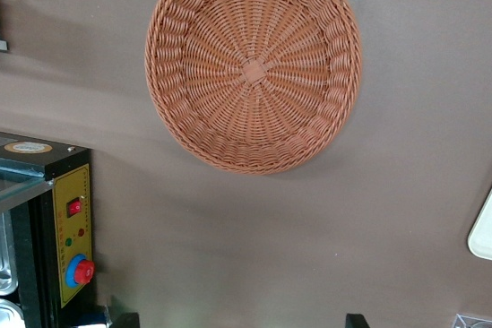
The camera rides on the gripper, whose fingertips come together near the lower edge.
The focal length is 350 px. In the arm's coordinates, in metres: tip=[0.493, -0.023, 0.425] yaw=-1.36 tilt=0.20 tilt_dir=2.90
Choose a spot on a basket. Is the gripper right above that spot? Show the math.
Basket: at (254, 73)
Spot straight below the gripper: (284, 154)
Gap right in the image ~ -0.046 m
Gap up in the image ~ 0.116 m
Image right, in the arm's axes = (cos(yaw), sin(yaw)) = (cos(-1.36), sin(-1.36)) = (0.209, -0.978)
Image up, in the arm's axes = (-sin(yaw), cos(yaw)) = (0.978, 0.209)
Move = gap right * image right + gap up * image up = -0.046 * (0.209, -0.978) + 0.116 * (0.978, 0.209) = (0.104, 0.069) m
New position = tip + move = (0.493, -0.023) + (0.104, 0.069) = (0.597, 0.046) m
Length of the move = sqrt(0.104**2 + 0.069**2) = 0.125 m
Lined up (within 0.02 m)? 0.125 >= 0.02, so no
